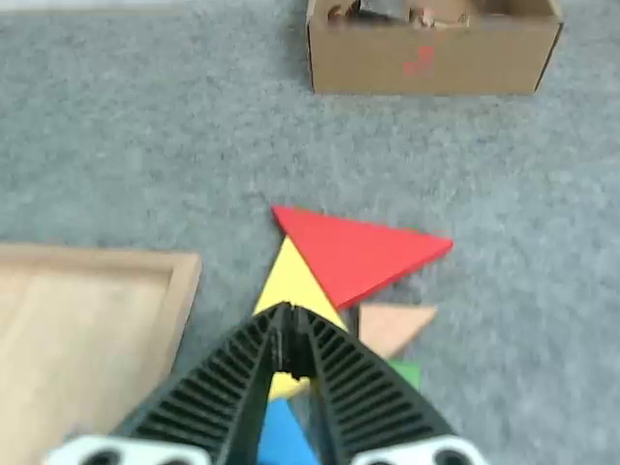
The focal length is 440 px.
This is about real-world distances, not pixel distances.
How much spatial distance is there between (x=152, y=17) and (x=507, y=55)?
25.0 centimetres

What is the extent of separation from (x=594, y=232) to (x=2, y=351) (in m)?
0.276

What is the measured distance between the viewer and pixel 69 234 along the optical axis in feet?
0.723

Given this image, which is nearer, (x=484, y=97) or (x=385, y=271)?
(x=385, y=271)

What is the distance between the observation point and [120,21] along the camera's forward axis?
0.324m

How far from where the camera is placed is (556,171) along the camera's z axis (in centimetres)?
23.1

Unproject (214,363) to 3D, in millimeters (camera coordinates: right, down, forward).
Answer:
(-23, 28, 95)

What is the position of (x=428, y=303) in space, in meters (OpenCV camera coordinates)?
(0.048, 0.032, 0.195)

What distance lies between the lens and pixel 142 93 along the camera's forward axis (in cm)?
27.2

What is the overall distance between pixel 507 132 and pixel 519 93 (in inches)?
1.42

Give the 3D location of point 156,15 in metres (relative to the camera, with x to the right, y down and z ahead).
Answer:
(-0.123, -0.163, 0.327)

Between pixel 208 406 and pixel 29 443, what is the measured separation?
5.29 inches

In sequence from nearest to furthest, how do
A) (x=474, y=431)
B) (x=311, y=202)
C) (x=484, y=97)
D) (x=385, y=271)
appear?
(x=474, y=431) → (x=385, y=271) → (x=311, y=202) → (x=484, y=97)

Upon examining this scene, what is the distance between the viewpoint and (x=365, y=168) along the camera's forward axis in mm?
236

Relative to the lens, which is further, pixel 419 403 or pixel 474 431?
pixel 474 431

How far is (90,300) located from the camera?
0.201 meters

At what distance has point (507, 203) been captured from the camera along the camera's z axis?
8.71 inches

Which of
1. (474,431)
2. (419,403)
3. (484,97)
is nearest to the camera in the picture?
(419,403)

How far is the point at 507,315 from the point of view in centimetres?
19.1

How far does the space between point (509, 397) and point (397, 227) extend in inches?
3.47

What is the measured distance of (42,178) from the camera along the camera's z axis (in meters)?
0.240

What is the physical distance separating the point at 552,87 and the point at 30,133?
31.4 centimetres

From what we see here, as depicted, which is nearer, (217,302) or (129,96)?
(217,302)
